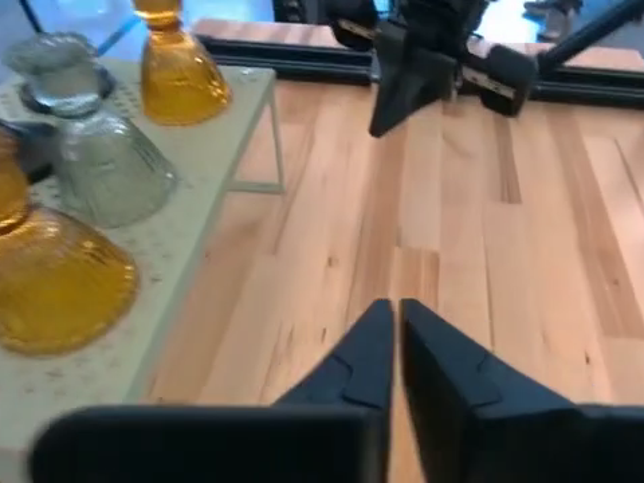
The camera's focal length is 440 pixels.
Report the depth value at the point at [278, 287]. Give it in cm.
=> 41.6 centimetres
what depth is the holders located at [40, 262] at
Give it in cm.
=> 20.9 centimetres
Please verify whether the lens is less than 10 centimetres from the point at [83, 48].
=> No
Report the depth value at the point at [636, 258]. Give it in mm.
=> 414 millimetres
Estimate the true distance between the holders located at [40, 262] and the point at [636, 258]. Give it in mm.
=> 493 millimetres
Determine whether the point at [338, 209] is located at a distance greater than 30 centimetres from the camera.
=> Yes
